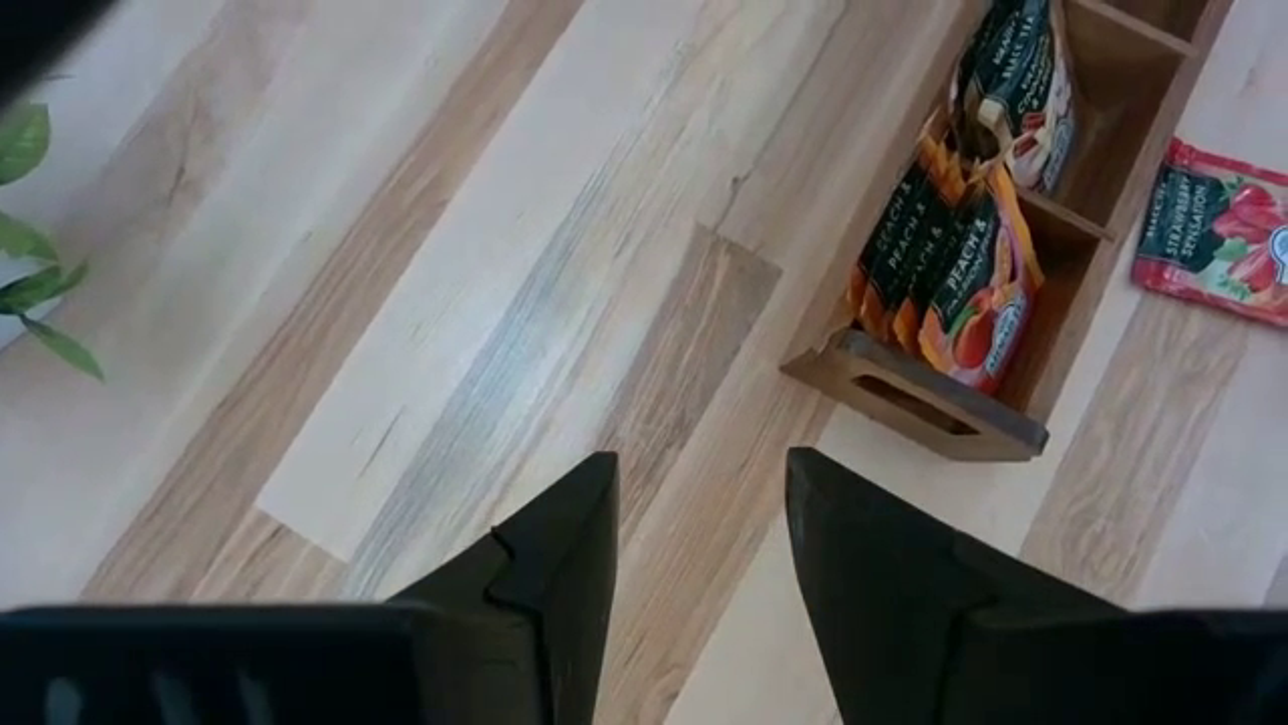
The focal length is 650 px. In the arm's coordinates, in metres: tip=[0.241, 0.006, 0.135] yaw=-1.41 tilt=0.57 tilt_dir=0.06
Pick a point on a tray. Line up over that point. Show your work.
Tray: at (942, 403)
Spot straight below the gripper: (653, 498)
Error right in the picture ≈ 0.082 m
Error up in the picture ≈ 0.026 m
Picture right, in the arm's axes = (cos(yaw), sin(yaw)) = (cos(-1.41), sin(-1.41)) = (0.160, -0.987)
Picture up, in the arm's axes = (-sin(yaw), cos(yaw)) = (0.987, 0.160)
Move = error right · picture right + error up · picture up = 0.082 · (0.160, -0.987) + 0.026 · (0.987, 0.160) = (0.039, -0.077) m
Goal = tip + move = (0.241, 0.006) + (0.039, -0.077) = (0.280, -0.071) m
Length of the move = √(0.039² + (-0.077)²) = 0.086 m
Lined up before moving (within 0.02 m)? 0.086 ≥ 0.02, so no
